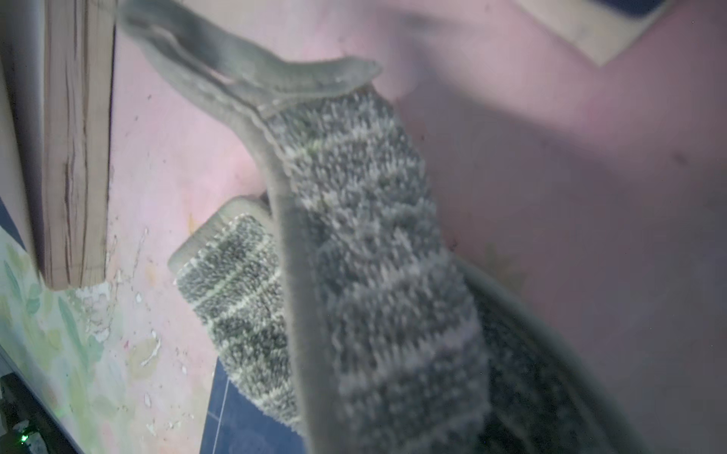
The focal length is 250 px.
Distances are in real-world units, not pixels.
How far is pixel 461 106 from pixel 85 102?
0.214 meters

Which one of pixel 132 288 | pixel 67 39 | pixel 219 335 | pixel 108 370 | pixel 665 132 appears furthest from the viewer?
pixel 108 370

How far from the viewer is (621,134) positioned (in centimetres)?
6.8

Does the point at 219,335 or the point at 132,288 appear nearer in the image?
the point at 219,335

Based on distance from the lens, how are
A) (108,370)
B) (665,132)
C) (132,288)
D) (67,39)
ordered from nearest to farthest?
(665,132), (67,39), (132,288), (108,370)

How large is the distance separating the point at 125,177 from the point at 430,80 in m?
0.190

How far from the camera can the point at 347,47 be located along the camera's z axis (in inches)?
3.65

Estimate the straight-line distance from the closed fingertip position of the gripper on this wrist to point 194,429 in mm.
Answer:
155

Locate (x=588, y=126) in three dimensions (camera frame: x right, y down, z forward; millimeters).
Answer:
(62, -27, 70)

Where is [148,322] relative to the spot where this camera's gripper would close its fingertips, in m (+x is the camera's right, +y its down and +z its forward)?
(-0.148, 0.008, 0.080)

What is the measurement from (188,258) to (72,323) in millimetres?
247

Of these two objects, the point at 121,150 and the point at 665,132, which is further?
the point at 121,150

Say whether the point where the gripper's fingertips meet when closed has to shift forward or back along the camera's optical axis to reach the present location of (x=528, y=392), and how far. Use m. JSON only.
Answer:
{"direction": "back", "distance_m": 0.038}

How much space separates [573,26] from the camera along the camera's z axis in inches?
2.68

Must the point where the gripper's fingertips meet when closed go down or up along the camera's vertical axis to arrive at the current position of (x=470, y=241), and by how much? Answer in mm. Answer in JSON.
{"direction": "up", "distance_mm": 47}

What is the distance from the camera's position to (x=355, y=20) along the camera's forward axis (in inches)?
3.55

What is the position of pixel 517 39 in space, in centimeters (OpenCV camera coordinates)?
(4.5, -5.1, 7.3)

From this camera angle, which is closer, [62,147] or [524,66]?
[524,66]

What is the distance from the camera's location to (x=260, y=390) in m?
0.086

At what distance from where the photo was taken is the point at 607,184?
0.070 m

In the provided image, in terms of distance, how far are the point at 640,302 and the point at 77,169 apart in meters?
0.276

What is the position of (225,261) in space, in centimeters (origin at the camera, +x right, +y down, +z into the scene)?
(-4.9, 1.0, 9.1)

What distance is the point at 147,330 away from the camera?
0.580 ft

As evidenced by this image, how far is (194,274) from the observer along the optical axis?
0.092 metres

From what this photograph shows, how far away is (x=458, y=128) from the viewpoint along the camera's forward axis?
82mm

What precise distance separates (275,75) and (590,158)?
0.086 meters

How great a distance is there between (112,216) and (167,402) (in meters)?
0.127
